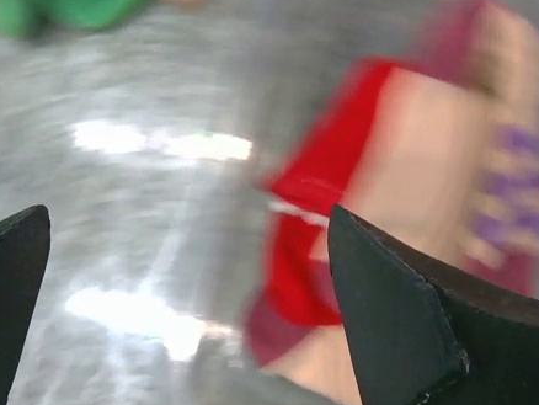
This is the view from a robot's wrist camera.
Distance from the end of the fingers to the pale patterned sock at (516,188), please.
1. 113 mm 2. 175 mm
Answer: 2
